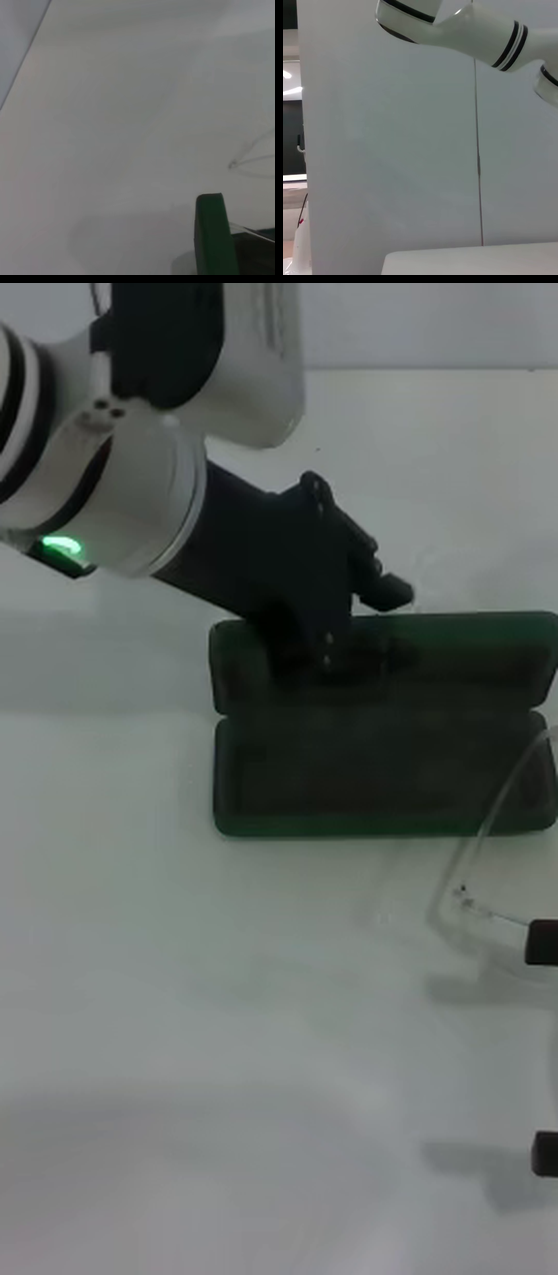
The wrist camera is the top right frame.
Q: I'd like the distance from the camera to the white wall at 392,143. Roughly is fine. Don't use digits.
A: thirty inches
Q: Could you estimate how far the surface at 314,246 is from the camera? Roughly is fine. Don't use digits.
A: thirty inches
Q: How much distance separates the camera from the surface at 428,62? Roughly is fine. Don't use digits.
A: twenty-nine inches
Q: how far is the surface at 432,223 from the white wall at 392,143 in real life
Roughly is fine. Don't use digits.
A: eight inches
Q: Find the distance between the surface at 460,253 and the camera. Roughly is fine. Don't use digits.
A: twenty-eight inches
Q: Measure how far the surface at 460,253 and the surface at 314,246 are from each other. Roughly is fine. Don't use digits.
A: twelve inches
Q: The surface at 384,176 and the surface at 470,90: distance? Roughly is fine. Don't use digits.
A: ten inches
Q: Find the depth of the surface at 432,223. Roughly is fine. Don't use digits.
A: thirty inches
